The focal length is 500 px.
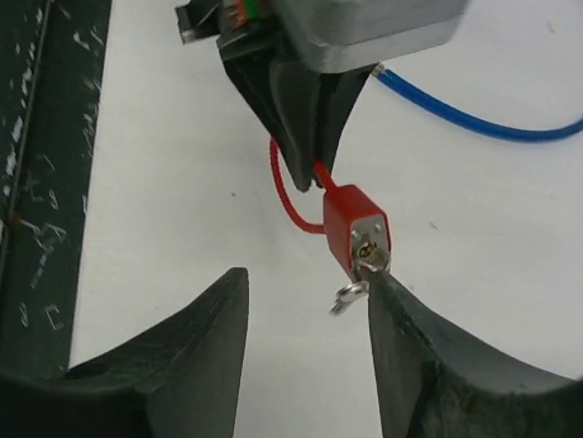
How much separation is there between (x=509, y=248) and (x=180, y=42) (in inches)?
12.83

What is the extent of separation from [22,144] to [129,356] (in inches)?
11.54

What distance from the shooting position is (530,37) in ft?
1.85

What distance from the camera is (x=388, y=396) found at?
10.9cm

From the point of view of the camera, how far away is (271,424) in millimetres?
307

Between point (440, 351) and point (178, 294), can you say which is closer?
point (440, 351)

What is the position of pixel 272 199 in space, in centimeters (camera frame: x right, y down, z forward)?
(-1.4, -1.4, 36.5)

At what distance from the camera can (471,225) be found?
0.42 metres

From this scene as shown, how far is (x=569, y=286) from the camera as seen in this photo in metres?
0.44

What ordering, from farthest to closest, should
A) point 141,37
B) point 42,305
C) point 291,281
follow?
point 141,37
point 291,281
point 42,305

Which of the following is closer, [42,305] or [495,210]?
[42,305]

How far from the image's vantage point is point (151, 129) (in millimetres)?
351

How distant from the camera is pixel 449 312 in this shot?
38.4 cm

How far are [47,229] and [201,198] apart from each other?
0.10 m

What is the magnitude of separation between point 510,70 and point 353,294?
42.9 centimetres

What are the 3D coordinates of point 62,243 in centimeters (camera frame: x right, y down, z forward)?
(-14.5, 1.6, 31.9)

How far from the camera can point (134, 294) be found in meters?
0.31

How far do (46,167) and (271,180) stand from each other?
15.2 centimetres

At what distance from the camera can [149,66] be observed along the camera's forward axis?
36.8 cm

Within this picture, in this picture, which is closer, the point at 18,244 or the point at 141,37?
the point at 18,244

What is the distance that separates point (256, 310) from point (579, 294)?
30.9 cm

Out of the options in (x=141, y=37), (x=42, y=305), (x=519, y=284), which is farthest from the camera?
(x=519, y=284)

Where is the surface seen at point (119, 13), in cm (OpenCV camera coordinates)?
(-12.9, -15.5, 37.6)
